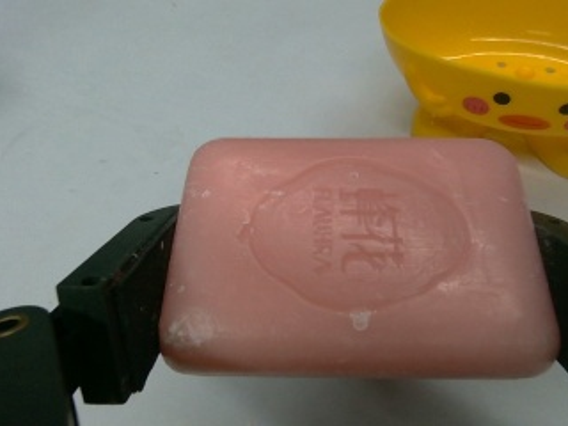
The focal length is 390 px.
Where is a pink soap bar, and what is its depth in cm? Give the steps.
Location: (357, 270)
Opposite edges: (173, 258), (540, 258)
Size in the image = 540 - 173 = 367 px
True size ~ 7.2 cm
Depth = focal length * true size / size in the image = 390 * 7.2 / 367 = 7.7 cm
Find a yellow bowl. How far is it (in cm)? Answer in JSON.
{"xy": [528, 66], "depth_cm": 17.3}
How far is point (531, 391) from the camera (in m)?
0.129
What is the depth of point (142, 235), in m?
0.079
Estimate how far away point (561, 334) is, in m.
0.075
